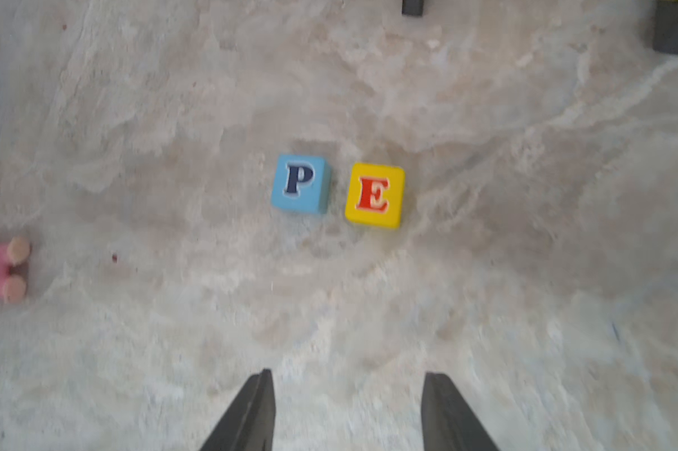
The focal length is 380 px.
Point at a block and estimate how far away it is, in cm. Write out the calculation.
Position in the image: (377, 181)
Opposite edges: (371, 224), (379, 165)
Span in pixels = √((379 - 371)² + (224 - 165)²) = 60 px
Physical span ≈ 3.1 cm
Distance = focal length × physical span / span in pixels = 380 × 3.1 / 60 = 19.6 cm
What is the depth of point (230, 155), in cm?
25.2
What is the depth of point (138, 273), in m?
0.246
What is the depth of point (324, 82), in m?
0.251
